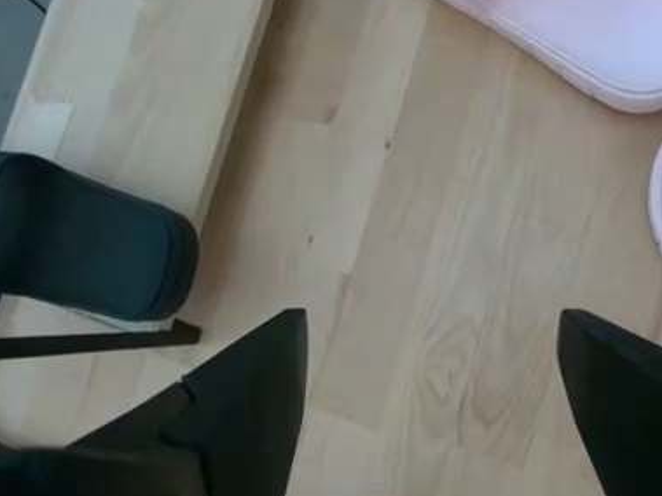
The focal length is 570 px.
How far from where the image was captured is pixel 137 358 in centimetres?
44.7

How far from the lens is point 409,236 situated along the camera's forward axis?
37.7cm

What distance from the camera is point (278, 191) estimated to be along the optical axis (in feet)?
1.379

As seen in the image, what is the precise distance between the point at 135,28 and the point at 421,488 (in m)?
0.383

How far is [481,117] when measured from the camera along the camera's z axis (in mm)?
368

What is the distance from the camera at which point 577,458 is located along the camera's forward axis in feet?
1.048

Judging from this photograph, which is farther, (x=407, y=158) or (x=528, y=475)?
(x=407, y=158)

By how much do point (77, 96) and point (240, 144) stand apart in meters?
0.128

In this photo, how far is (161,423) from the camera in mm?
65

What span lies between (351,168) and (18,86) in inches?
69.14

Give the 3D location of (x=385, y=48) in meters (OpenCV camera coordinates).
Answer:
(0.040, -0.144, 0.403)

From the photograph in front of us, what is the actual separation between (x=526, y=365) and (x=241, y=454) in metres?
0.299

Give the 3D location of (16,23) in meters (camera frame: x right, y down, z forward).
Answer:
(-0.975, -0.701, 1.847)

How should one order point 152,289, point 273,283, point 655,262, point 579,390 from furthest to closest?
point 273,283, point 152,289, point 655,262, point 579,390

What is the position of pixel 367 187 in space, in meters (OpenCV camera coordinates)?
(0.026, -0.042, 0.394)

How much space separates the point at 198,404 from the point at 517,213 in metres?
0.315

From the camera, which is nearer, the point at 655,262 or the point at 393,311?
the point at 655,262

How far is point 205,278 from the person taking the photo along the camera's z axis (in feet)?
1.424

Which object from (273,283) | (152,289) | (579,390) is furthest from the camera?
(273,283)

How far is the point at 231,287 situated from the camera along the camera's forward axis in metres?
0.425

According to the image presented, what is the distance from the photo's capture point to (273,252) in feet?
1.361

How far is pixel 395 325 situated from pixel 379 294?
0.024m

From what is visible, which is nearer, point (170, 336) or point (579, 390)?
point (579, 390)
